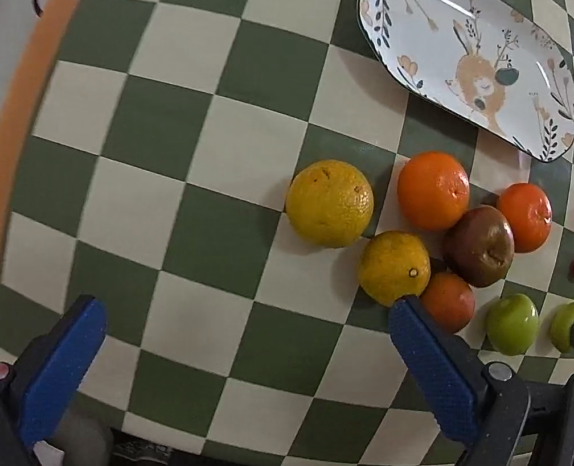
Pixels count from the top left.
### how far between the yellow fruit @ column 328, row 202 and point column 399, row 235
(a) 0.031 m
(b) 0.064 m
b

### how far between point column 1, row 148 and point column 520, row 210
(a) 0.457 m
(b) 2.128 m
(c) 0.212 m
(d) 0.987 m
a

### how far between point column 41, row 199 and point column 212, row 300
(a) 0.074 m
(b) 0.247 m
(c) 0.165 m
(d) 0.110 m
c

### how far between point column 217, row 445 and point column 323, row 196
(a) 0.240 m
(b) 0.414 m
a

### Say which is nearer to the lens: the yellow fruit @ column 328, row 202 or point column 217, row 445.
(a) the yellow fruit @ column 328, row 202
(b) point column 217, row 445
a

### depth from camera for point column 1, row 148
(a) 0.224 m
(b) 0.149 m
a

### Which is farther out, point column 323, row 196 or point column 520, row 210?
(a) point column 323, row 196
(b) point column 520, row 210
b

